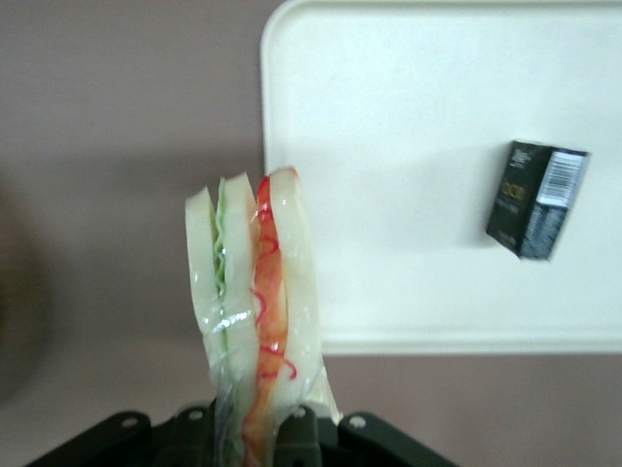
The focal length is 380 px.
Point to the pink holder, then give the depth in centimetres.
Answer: I can't see the pink holder here.
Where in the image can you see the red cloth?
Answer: No red cloth in view, so I can't say.
